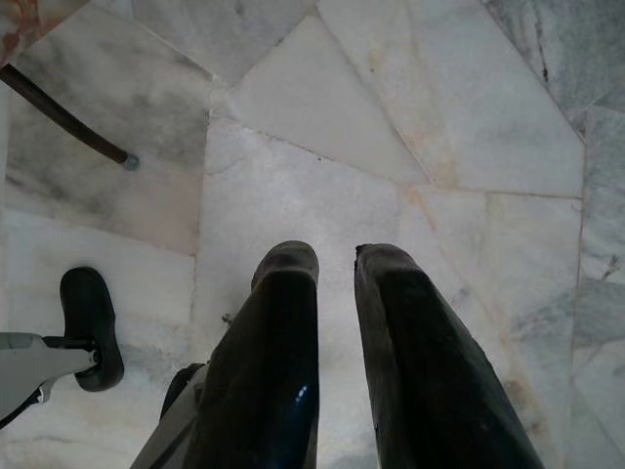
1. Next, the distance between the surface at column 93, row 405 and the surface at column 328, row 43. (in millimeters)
704
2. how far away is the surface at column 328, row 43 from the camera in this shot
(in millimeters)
646
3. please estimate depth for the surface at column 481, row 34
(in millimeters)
658
